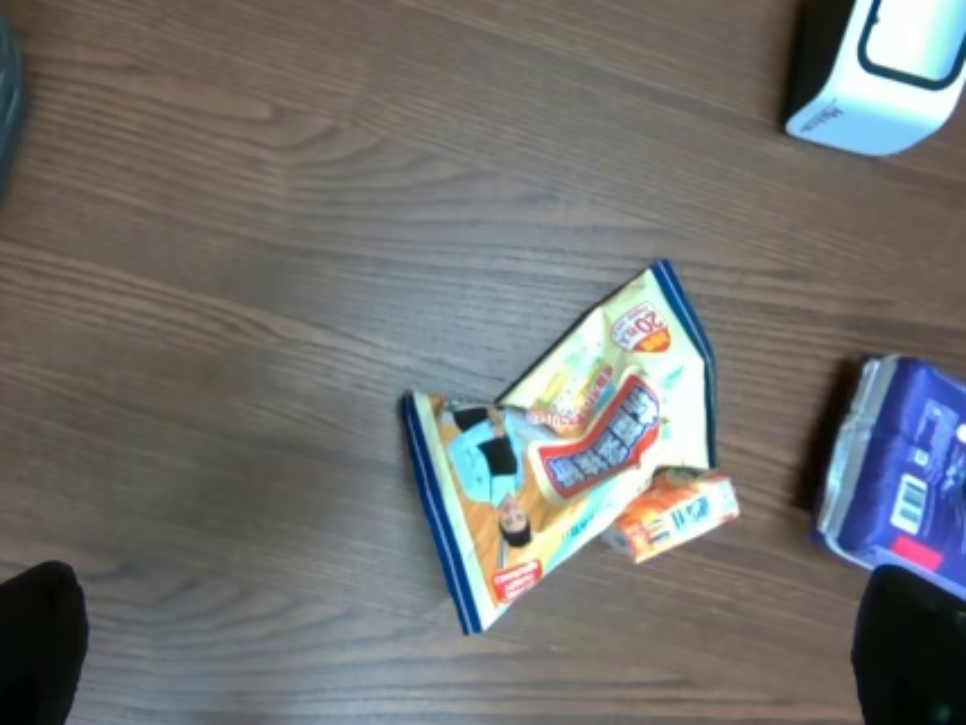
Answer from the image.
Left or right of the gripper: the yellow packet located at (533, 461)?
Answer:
Right
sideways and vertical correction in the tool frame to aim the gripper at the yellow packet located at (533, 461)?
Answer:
1.7 inches right, 6.7 inches down
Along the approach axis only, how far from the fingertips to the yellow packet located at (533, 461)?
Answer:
10.9 inches
